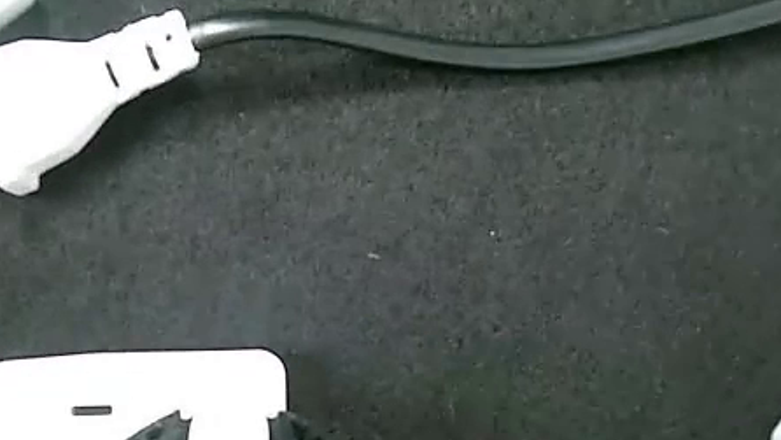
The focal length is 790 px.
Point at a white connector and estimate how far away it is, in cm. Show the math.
Pixel: (35, 95)
Opposite edges: (34, 40), (55, 164)
Apparent size = sqrt((55 - 34)^2 + (164 - 40)^2) = 126 px
Actual size: about 1.9 cm
Distance = focal length * actual size / apparent size = 790 * 1.9 / 126 = 11.9 cm
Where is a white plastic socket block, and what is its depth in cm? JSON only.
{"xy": [46, 418], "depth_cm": 13.3}
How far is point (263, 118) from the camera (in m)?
0.138
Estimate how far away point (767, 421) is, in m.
0.148
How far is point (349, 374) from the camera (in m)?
0.142
